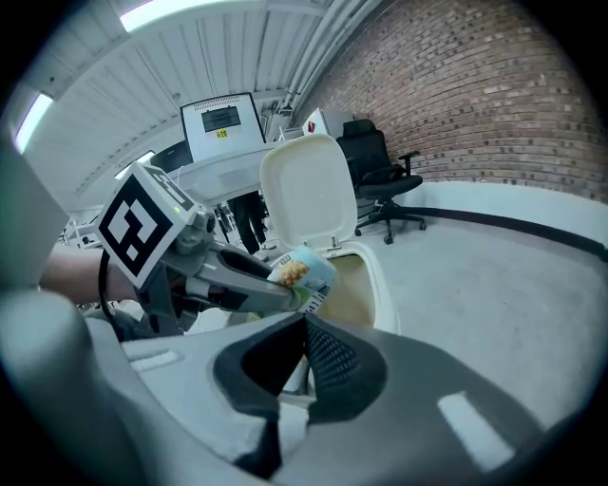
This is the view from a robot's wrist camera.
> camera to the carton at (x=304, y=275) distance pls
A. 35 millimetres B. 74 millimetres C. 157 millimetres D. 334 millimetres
C
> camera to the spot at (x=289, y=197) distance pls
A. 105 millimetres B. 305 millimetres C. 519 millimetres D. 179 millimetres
B
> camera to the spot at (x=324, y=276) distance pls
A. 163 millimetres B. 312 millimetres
A
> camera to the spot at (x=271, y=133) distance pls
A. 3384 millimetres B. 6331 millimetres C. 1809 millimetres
A
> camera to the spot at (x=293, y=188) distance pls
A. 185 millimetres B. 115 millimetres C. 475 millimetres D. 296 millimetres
D
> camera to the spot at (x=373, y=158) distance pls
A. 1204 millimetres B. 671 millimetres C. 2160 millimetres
A
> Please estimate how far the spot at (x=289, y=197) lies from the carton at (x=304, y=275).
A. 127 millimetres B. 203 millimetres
B
